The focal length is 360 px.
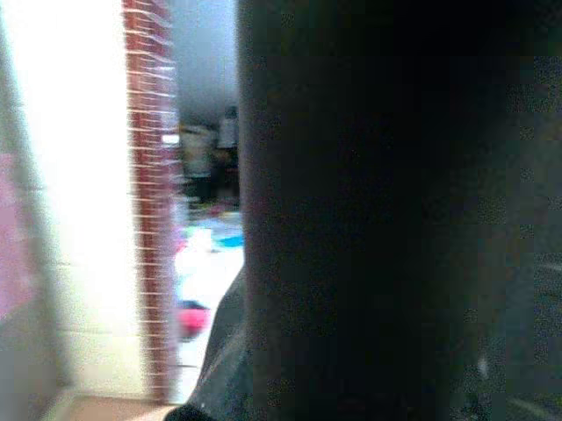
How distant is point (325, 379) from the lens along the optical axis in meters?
0.071

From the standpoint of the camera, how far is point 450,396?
7.2 centimetres

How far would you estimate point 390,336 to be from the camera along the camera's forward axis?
69 millimetres

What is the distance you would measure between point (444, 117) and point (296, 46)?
0.028 meters

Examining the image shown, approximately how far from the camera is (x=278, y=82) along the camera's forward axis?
6.1 cm

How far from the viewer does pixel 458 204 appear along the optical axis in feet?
0.211

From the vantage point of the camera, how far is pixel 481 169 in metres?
0.063

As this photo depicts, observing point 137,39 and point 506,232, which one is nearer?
point 506,232

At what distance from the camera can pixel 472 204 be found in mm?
64

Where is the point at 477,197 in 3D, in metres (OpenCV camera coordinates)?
(0.035, -0.002, 0.064)

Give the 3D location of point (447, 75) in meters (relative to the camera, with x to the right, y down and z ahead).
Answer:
(0.028, -0.022, 0.059)

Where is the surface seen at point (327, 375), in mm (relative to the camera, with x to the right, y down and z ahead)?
(9, 34, 71)

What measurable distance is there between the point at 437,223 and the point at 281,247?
0.095 ft

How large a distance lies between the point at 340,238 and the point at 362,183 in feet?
0.035

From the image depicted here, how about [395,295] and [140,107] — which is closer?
[395,295]

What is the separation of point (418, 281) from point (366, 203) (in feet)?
0.058

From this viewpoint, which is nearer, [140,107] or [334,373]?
[334,373]

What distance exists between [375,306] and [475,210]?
0.025 m

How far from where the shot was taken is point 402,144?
0.062 meters

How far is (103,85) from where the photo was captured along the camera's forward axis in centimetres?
93.8
